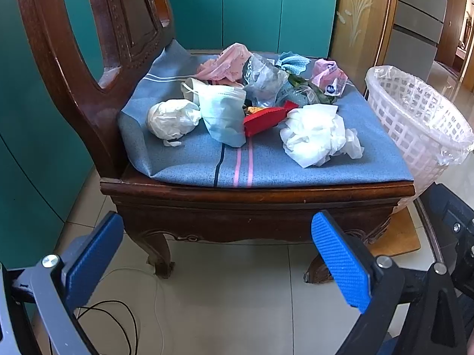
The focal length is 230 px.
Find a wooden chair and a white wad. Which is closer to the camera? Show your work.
Wooden chair: at (255, 203), depth ≈ 24.6 cm
White wad: at (171, 123), depth ≈ 28.6 cm
Comparison: 24.6 < 28.6
Answer: wooden chair
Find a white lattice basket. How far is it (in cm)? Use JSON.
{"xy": [414, 127], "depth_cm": 25.9}
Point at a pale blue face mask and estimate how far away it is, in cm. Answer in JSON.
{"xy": [221, 118], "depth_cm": 26.6}
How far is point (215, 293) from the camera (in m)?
0.504
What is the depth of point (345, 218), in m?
0.267
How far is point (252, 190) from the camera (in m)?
0.241
